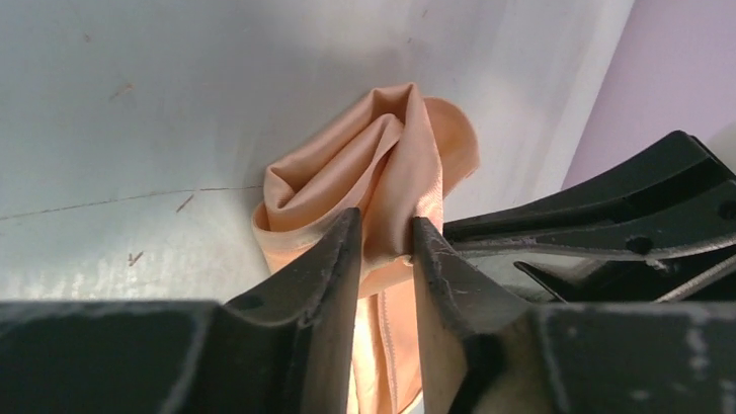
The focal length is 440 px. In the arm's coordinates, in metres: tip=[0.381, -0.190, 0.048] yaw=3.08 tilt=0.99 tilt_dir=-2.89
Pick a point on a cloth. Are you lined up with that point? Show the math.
Cloth: pixel (393, 155)
Where the gripper would land if lowered vertically: (386, 224)
Error right in the picture ≈ 0.020 m
Error up in the picture ≈ 0.013 m
Picture right, in the arm's axes = (cos(yaw), sin(yaw)) = (cos(3.08), sin(3.08)) = (-0.998, 0.062)
Picture up, in the arm's axes = (-sin(yaw), cos(yaw)) = (-0.062, -0.998)
Move = error right * picture right + error up * picture up = 0.020 * (-0.998, 0.062) + 0.013 * (-0.062, -0.998) = (-0.021, -0.012) m
Target = tip + move = (0.381, -0.190) + (-0.021, -0.012) = (0.360, -0.202) m
Distance to move = sqrt((-0.021)^2 + (-0.012)^2) = 0.024 m
Lined up (within 0.02 m)? 0.024 >= 0.02, so no
